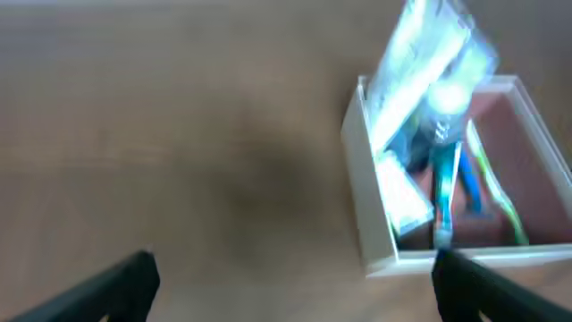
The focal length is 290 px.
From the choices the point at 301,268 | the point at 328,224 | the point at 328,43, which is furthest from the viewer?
the point at 328,43

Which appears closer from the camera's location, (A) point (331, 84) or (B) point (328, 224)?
(B) point (328, 224)

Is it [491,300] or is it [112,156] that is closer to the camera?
[491,300]

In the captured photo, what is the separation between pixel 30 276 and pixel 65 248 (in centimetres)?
3.8

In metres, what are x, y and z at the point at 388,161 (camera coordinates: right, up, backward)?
(0.118, 0.001, -0.344)

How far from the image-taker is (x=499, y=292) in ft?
0.207

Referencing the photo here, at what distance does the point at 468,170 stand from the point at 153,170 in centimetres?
39.7

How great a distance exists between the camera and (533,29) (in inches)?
20.81

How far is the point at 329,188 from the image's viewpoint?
0.360 metres

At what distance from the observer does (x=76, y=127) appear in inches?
15.08

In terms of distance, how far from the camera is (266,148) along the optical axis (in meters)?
0.382

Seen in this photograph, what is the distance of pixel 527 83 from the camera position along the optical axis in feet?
1.520

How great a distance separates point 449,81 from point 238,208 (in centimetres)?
25.4

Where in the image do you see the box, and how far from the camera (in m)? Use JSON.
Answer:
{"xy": [366, 201], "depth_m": 0.304}

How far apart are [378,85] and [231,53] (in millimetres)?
272

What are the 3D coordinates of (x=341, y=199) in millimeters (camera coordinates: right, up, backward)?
(65, -45, -355)

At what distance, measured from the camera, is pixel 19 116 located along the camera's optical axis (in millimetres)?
387

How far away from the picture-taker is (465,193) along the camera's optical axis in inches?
14.29
